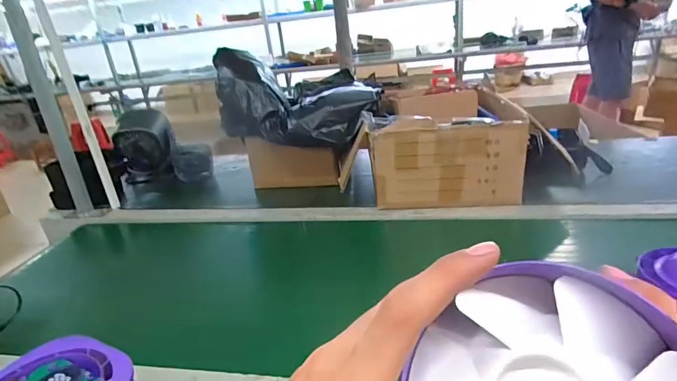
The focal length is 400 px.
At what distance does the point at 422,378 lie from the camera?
18.1 centimetres

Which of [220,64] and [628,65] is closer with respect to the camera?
[220,64]

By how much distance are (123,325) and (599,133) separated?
160.2 cm

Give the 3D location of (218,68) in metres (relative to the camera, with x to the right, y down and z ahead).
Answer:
(-0.248, -0.252, 0.824)

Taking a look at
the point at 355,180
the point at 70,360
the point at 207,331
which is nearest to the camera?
the point at 70,360

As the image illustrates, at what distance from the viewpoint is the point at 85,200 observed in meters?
0.949

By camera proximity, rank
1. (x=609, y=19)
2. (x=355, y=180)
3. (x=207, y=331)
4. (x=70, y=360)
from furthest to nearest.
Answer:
(x=609, y=19)
(x=355, y=180)
(x=207, y=331)
(x=70, y=360)

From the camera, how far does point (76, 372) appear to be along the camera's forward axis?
1.237ft

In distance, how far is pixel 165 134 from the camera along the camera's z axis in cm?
109.3

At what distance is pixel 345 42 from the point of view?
7.858ft

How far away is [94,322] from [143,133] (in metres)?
0.515

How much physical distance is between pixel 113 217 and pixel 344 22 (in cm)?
181.3

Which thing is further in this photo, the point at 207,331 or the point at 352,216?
the point at 207,331

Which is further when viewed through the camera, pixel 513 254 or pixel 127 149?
pixel 127 149

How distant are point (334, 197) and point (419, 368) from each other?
2.843 ft

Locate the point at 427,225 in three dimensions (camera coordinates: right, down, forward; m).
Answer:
(0.180, 0.071, 0.805)

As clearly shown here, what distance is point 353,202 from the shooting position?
1053 mm

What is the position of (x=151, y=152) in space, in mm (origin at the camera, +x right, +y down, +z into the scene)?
(-514, -106, 1093)

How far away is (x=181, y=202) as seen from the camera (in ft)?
3.503

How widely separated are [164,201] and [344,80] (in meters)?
0.604

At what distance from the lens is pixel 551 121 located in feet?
5.200

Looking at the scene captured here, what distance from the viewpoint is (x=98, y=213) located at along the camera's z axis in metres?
0.910

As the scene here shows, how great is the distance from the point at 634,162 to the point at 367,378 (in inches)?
48.81
